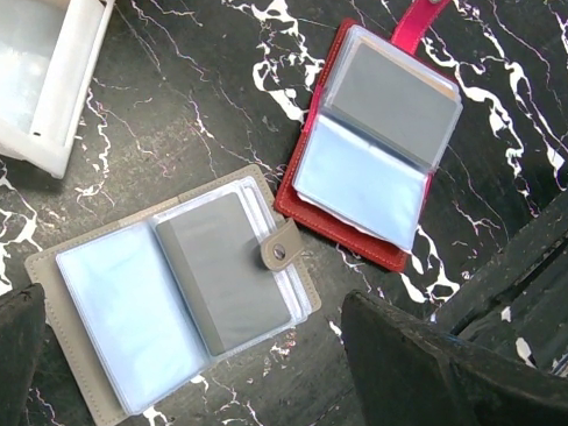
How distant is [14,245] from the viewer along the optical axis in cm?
26.7

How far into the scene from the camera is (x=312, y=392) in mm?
328

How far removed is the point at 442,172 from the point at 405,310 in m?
0.11

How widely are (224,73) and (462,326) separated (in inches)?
9.82

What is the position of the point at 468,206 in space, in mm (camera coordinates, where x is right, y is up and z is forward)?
(136, 4, 406)

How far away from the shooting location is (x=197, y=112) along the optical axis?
32.7cm

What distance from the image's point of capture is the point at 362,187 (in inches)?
13.76

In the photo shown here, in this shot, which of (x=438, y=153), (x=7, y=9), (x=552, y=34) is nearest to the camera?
(x=7, y=9)

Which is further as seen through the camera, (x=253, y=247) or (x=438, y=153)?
(x=438, y=153)

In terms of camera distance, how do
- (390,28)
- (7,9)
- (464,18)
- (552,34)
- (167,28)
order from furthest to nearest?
1. (552,34)
2. (464,18)
3. (390,28)
4. (167,28)
5. (7,9)

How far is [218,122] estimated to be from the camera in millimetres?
332

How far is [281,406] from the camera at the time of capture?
0.32m

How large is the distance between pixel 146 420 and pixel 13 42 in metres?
0.24

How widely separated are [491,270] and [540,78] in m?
0.17

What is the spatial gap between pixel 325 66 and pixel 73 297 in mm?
234

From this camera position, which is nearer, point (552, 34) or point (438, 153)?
point (438, 153)

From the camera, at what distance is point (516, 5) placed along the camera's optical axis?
462 mm

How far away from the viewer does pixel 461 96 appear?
16.59 inches

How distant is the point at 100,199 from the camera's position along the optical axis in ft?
0.96

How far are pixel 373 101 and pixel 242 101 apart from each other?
8.9cm

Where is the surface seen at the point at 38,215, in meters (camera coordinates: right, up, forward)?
(-0.142, -0.001, 0.275)

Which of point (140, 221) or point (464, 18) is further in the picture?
point (464, 18)

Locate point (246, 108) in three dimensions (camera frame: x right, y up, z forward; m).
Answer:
(-0.026, 0.070, 0.342)
